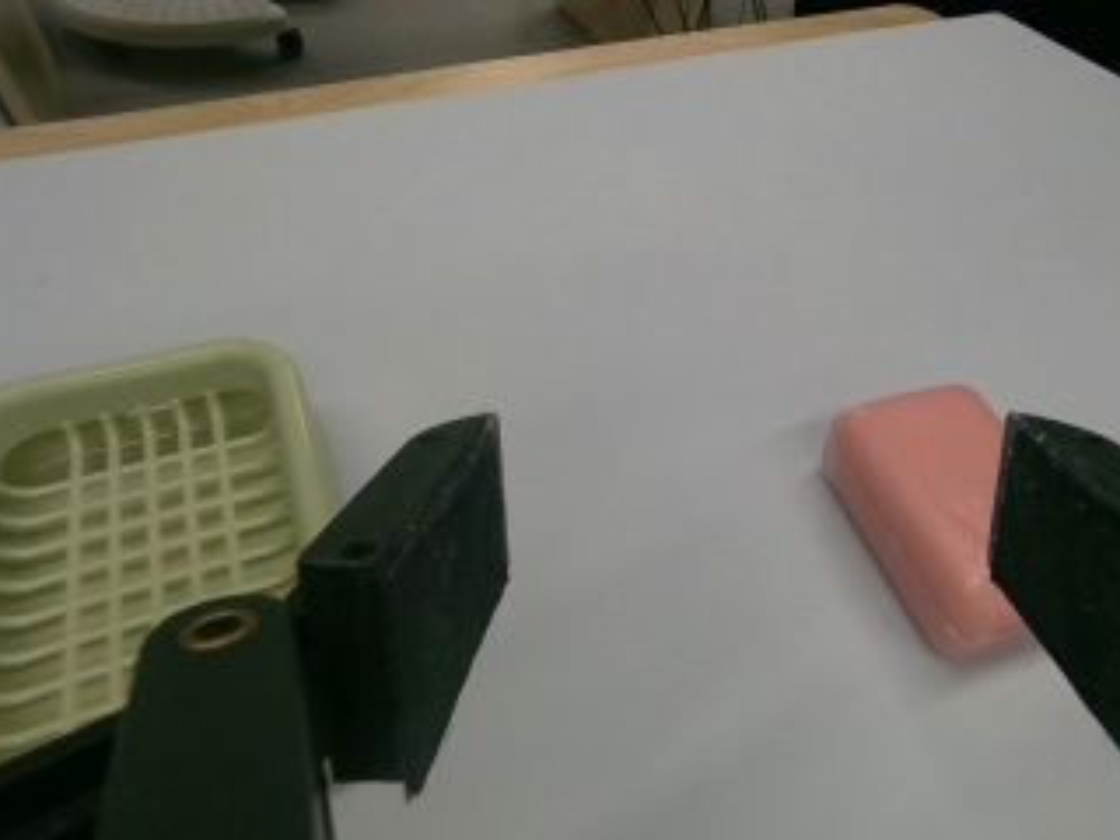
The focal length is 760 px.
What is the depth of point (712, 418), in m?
0.26
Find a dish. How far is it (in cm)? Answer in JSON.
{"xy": [106, 526], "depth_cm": 19.2}
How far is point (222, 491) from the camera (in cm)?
20.2
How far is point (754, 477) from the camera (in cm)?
24.4
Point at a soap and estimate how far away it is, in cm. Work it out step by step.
Position in the image: (932, 509)
Edges: (907, 394), (937, 651)
Span in the image = sqrt((937 - 907)**2 + (651 - 394)**2) = 259 px
Actual span ~ 7.7 cm
Distance = focal length * actual span / span in the image = 760 * 7.7 / 259 = 22.6 cm
